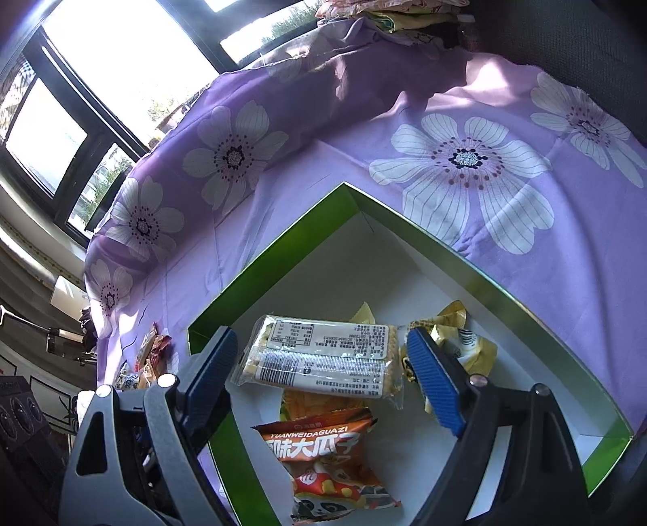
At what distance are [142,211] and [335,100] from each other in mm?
510

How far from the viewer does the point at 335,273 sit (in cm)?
24.0

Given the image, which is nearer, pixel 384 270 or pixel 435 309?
pixel 435 309

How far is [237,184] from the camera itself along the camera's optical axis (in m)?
0.475

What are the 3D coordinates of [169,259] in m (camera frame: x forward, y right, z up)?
(0.493, -0.360, 0.010)

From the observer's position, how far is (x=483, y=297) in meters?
0.118

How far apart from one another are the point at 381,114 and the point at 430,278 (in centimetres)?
34.3

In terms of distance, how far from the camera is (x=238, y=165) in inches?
18.76

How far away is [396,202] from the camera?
0.820 ft

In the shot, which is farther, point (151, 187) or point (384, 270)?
point (151, 187)

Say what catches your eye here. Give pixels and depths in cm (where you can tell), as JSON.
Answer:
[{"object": "cracker pack", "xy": [319, 359]}, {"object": "orange panda snack bag", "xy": [327, 461], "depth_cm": 11.1}, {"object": "green box", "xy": [286, 237], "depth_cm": 20.5}]

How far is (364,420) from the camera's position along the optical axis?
124 millimetres

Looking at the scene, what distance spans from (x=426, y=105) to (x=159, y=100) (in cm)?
119.7

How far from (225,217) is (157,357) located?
278mm

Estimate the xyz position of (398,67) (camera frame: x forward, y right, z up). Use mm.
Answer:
(372, 150, 398)

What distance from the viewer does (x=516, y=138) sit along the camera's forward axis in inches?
8.74

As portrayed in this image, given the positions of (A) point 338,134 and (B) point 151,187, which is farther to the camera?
(B) point 151,187

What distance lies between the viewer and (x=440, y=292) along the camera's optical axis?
0.592 ft
